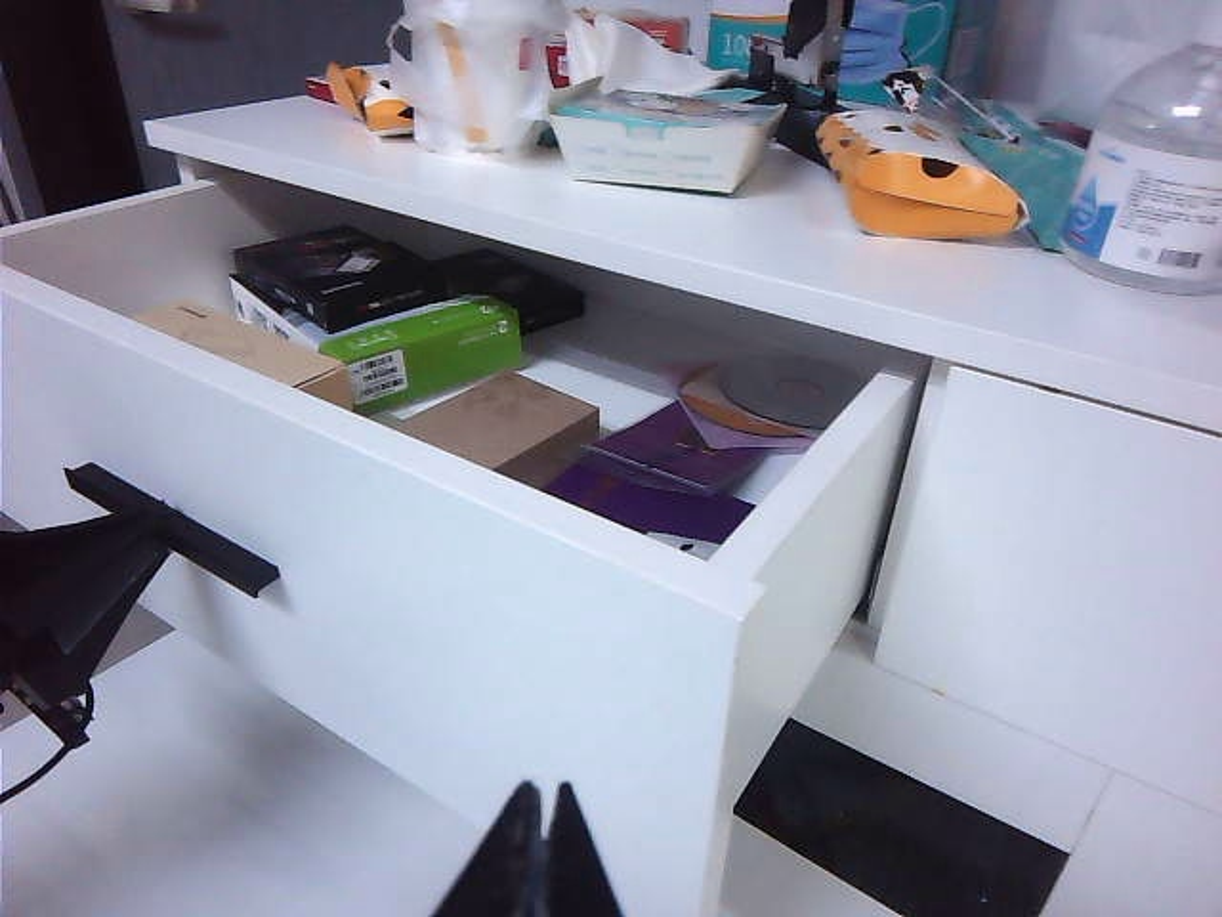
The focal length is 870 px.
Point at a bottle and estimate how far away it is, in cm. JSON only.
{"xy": [1154, 172], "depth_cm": 39.6}
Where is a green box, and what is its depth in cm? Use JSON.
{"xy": [430, 350], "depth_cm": 58.7}
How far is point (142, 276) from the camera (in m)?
0.626
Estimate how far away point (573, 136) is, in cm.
52.8
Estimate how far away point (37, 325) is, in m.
0.431
